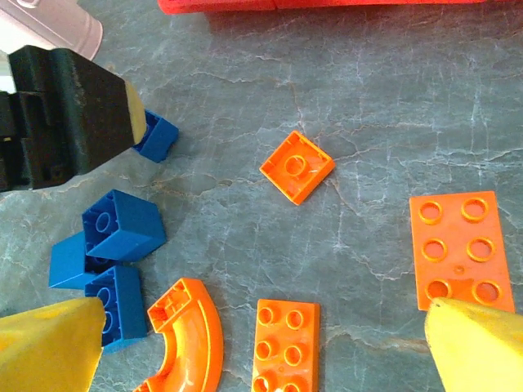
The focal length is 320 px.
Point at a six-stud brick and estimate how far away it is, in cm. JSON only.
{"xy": [286, 339], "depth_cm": 15.6}
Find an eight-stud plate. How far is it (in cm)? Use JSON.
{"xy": [456, 249], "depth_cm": 12.7}
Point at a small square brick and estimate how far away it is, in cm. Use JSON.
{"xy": [297, 167], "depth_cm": 18.4}
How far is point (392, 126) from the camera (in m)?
0.175
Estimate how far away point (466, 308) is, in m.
0.082
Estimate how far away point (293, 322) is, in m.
0.157
